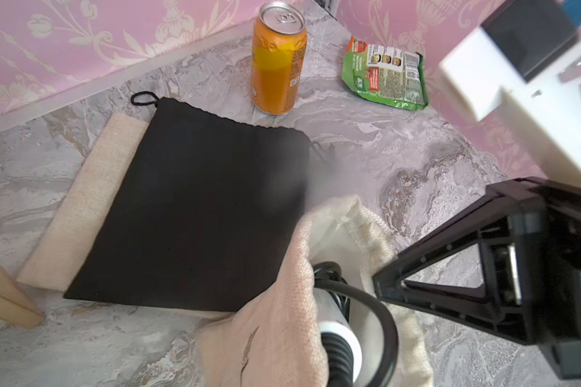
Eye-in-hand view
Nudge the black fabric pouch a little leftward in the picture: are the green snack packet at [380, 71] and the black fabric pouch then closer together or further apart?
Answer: further apart
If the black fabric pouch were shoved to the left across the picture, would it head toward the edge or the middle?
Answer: the edge
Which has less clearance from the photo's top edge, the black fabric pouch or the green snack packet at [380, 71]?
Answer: the green snack packet
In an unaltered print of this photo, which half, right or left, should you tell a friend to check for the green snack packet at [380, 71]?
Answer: right
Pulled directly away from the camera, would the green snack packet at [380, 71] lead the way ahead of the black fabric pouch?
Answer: yes
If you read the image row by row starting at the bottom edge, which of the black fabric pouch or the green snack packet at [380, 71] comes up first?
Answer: the black fabric pouch
